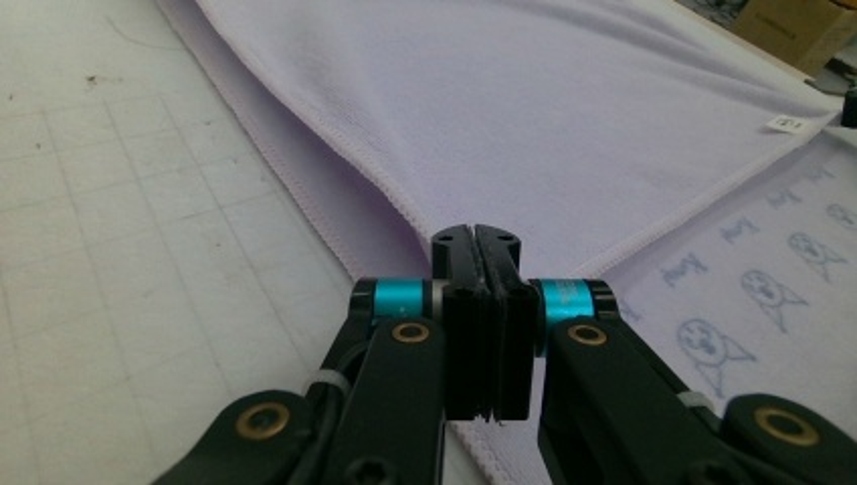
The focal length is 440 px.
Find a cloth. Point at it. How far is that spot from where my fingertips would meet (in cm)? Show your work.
Where the fingertips would meet: at (466, 271), depth ≈ 11.4 cm
Cloth: at (552, 120), depth ≈ 23.8 cm
Forward = object depth − fingertip depth = 23.8 − 11.4 = 12.4 cm
Right of the fingertips ≈ 5.8 cm
Down from the fingertips ≈ -7.4 cm
Straight-line distance = √(forward² + right² + down²) = √(12.4² + 5.8² + (-7.4)²) = 15.6 cm
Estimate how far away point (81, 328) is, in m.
0.117
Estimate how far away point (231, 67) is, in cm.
20.7
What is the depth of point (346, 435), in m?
0.052
